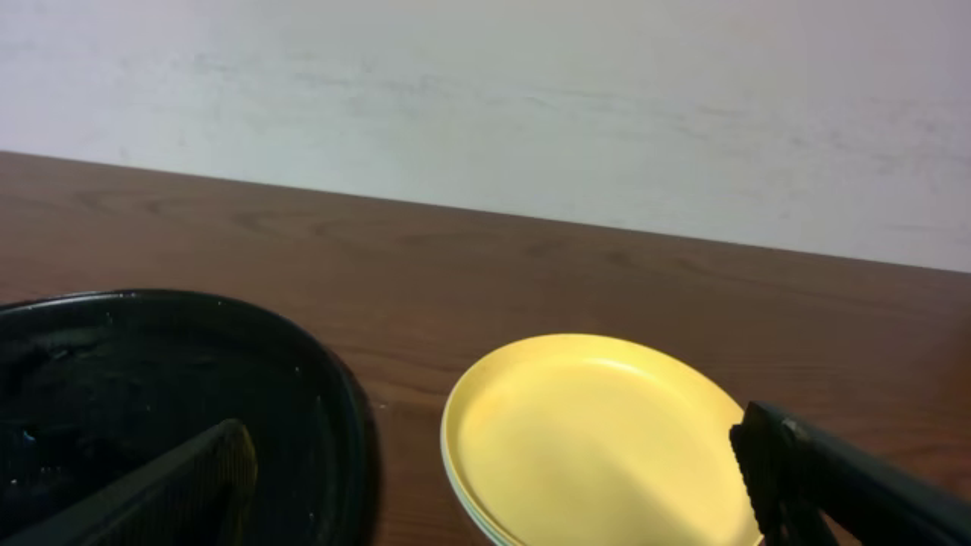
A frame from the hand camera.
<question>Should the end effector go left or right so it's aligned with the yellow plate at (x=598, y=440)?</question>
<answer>right</answer>
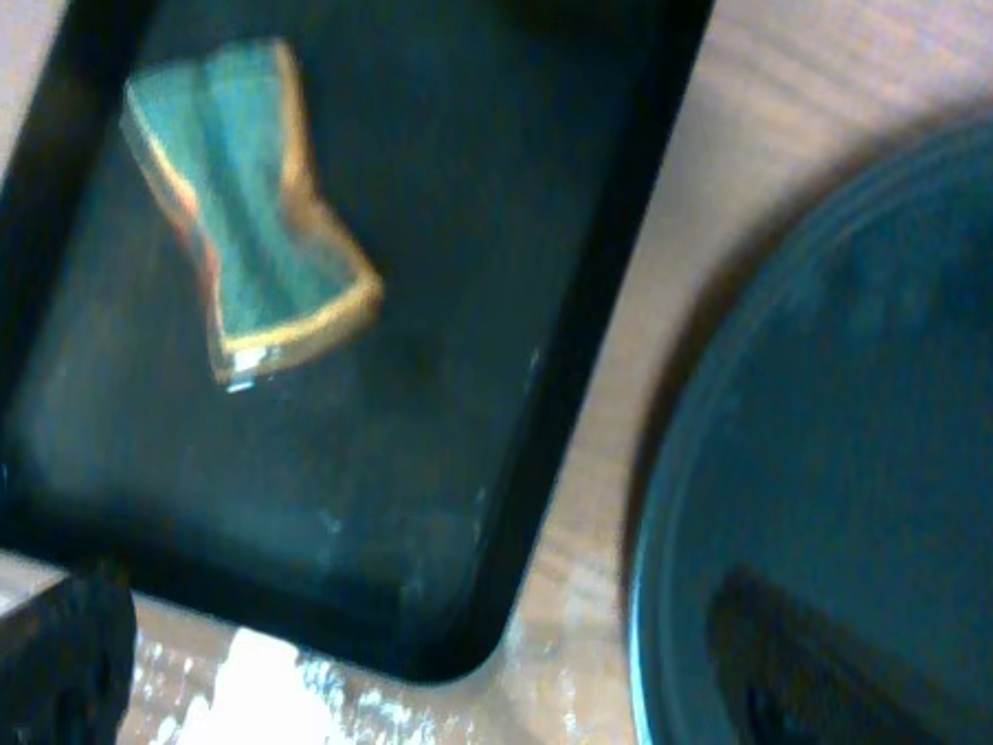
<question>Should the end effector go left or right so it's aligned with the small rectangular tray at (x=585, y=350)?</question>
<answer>right</answer>
